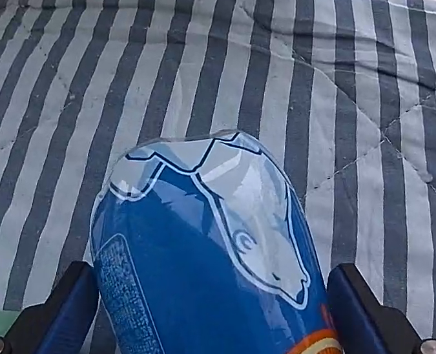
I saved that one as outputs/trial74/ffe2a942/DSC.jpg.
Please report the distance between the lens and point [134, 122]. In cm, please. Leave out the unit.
17.6

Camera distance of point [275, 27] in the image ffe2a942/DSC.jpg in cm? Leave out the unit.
19.1

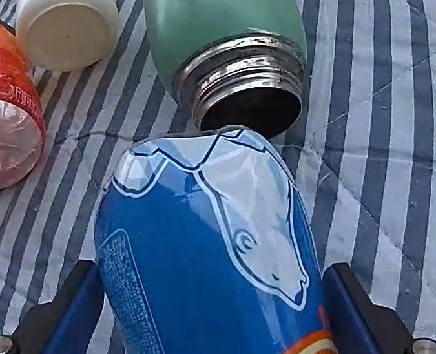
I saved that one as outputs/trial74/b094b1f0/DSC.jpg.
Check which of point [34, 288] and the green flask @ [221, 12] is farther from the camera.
point [34, 288]

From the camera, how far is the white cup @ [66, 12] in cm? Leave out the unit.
21.5

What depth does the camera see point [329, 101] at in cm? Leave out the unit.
19.1

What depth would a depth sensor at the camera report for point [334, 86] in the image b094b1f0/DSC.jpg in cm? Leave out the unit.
19.3

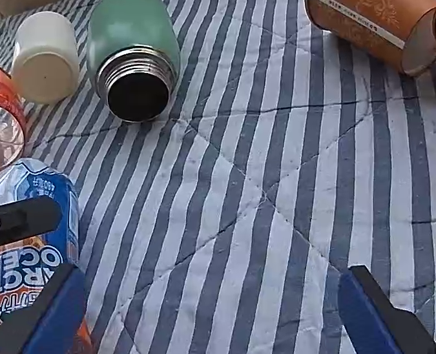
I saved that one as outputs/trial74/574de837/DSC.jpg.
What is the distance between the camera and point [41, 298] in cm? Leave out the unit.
9.1

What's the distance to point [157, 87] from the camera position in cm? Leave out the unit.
27.3

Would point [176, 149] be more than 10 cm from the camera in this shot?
yes

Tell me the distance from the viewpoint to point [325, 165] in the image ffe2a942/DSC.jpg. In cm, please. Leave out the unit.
16.1

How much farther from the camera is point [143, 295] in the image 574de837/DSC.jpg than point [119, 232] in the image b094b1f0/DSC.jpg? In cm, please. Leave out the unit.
11.2

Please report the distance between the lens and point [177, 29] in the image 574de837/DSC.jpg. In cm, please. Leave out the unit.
37.1

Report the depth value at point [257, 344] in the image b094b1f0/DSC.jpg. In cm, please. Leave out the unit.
8.2

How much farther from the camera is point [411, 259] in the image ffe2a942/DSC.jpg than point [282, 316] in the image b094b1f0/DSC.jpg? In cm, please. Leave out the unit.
5.6

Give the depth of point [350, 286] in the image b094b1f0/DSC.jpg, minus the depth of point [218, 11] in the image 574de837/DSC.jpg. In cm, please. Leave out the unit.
-26.9

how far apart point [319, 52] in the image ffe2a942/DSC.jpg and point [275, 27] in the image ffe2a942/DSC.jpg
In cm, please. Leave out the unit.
2.6

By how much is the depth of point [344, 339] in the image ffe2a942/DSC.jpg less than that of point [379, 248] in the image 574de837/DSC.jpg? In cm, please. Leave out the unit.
8.3

